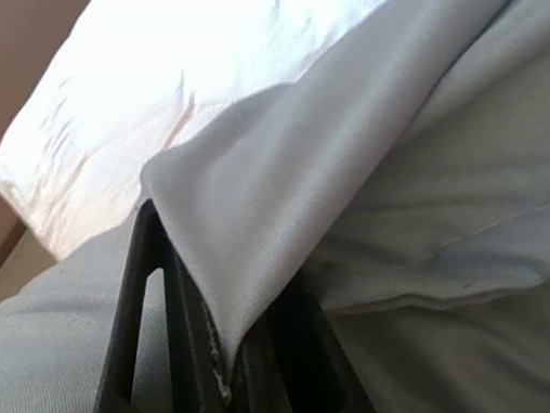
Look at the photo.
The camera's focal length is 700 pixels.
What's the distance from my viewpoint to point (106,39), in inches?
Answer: 48.4in
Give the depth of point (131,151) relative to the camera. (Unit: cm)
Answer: 100.1cm
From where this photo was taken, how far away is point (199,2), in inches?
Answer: 43.6in
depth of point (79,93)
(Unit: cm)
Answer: 119.1cm
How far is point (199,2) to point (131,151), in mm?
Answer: 277mm
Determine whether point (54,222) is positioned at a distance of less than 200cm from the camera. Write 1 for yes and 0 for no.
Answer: 1
